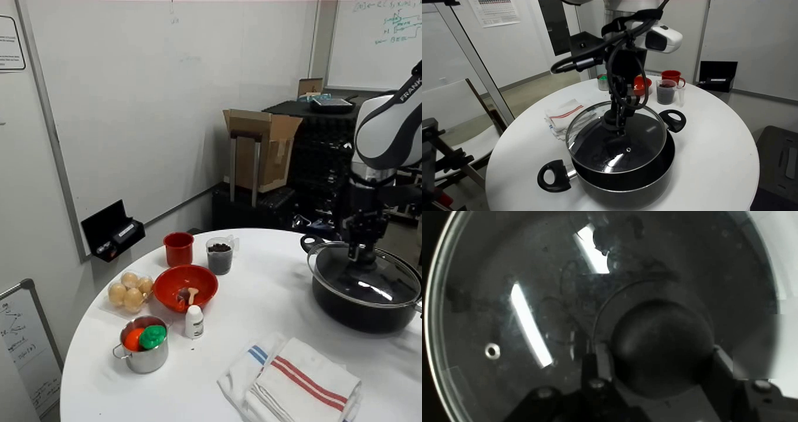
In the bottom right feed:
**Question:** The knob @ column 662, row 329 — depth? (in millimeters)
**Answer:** ~158 mm

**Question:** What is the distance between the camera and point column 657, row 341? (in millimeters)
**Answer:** ~158 mm

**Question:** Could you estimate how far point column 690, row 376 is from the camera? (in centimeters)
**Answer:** ~16 cm

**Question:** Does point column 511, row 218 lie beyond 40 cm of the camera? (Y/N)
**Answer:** N

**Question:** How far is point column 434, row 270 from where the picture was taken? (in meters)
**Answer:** ~0.20 m

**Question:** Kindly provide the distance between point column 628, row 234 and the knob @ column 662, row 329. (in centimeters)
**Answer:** ~10 cm

